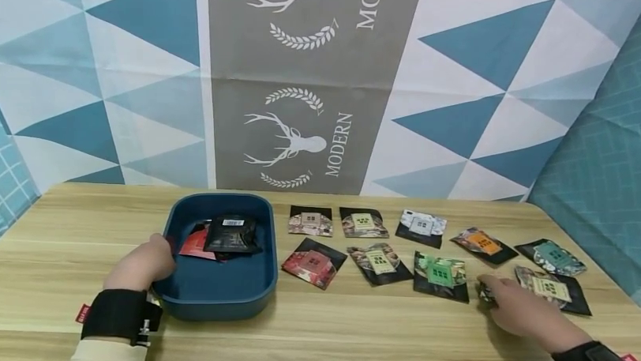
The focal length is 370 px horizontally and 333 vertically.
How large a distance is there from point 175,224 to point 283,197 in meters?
0.238

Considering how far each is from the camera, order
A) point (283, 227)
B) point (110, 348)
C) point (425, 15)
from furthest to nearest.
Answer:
point (283, 227)
point (425, 15)
point (110, 348)

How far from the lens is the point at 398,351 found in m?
0.477

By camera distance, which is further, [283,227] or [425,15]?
[283,227]

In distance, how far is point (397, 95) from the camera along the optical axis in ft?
2.084

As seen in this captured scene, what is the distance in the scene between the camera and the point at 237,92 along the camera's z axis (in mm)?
612

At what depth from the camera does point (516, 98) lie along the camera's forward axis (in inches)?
25.26

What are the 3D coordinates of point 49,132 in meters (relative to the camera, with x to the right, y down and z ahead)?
(-0.484, -0.095, 0.605)

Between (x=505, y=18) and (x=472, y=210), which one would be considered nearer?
(x=505, y=18)

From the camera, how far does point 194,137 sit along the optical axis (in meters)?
0.657

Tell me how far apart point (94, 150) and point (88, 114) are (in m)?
0.083

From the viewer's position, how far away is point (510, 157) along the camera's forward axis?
736 millimetres

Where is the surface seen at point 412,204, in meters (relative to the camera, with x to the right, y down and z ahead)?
(0.183, 0.055, 0.764)

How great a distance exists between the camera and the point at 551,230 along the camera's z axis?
0.743m

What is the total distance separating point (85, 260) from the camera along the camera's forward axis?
524 mm

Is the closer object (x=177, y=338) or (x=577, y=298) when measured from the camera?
(x=177, y=338)

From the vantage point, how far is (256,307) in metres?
0.488

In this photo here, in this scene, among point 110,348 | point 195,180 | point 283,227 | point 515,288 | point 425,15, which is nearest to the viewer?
point 110,348

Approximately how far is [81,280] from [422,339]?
1.587 ft

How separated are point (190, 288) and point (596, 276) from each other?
2.094ft

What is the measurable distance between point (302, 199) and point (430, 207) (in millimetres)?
256

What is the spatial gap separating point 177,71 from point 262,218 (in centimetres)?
31.0

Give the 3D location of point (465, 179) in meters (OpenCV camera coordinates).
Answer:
(0.287, -0.001, 0.773)
